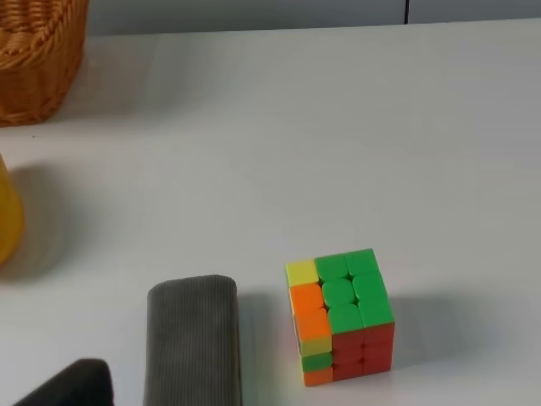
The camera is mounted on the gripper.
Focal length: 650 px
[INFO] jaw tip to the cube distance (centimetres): 21.6
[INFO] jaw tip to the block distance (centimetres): 26.2
